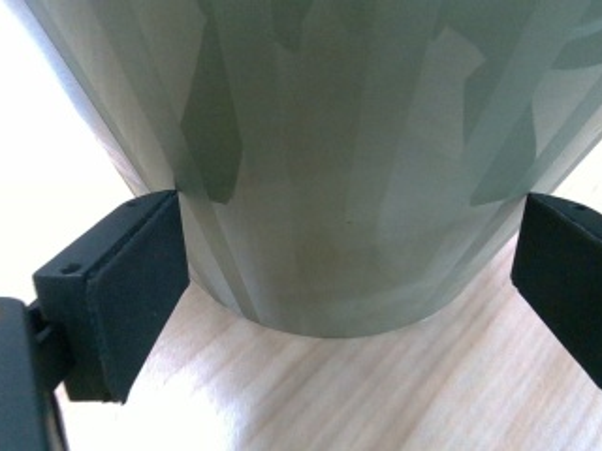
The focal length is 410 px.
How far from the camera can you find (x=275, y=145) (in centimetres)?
8.3

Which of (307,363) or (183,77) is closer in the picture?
(183,77)

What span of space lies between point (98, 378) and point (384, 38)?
7.2 centimetres

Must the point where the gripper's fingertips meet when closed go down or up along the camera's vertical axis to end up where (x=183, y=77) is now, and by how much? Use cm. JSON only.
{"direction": "up", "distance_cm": 2.2}

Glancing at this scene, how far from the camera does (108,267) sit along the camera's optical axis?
0.068m

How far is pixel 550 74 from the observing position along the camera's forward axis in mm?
71

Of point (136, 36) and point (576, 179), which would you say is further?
point (576, 179)

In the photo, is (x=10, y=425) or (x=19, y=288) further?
(x=19, y=288)

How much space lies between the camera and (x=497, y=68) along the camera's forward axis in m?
0.068

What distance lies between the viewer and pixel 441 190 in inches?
3.68

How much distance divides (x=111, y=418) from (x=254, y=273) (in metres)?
0.075

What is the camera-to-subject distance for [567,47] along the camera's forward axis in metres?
0.067

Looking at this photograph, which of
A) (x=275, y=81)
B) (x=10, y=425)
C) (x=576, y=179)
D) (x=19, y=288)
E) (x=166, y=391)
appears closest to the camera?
(x=10, y=425)

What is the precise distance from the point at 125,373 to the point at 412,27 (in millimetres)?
75

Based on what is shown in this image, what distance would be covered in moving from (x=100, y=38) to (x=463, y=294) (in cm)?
15.5

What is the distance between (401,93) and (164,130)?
2.02 inches

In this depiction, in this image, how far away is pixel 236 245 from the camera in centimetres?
11.0

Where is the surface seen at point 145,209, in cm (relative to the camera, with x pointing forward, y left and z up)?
(8.6, 3.2, 0.3)

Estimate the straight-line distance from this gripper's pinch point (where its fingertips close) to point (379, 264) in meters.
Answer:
0.021

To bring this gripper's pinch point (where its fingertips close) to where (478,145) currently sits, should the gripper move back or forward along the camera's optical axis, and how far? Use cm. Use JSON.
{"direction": "back", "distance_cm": 2.4}

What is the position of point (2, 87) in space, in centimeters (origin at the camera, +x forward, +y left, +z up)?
(25.6, 17.8, 8.3)

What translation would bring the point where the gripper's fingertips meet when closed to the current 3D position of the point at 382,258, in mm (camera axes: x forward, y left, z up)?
(7, -11, -14)

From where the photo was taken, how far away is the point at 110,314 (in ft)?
0.226

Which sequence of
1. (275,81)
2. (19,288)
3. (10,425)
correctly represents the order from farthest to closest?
1. (19,288)
2. (275,81)
3. (10,425)

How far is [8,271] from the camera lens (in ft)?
0.591

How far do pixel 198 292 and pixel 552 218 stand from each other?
0.441ft

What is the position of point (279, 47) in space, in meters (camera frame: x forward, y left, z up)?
(0.067, 0.003, 0.029)
